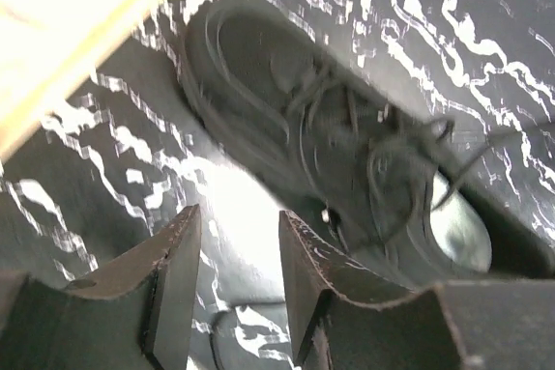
Q1. How far is the shoe @ (291, 114) in front of your fingers, counting only the direction they point in meters? Reply in plain English.
A1. That'd be 0.084 m.

Q2. Is my end effector aligned on the shoe @ (291, 114) inside 0.02 m? Return a boolean.
A2. false

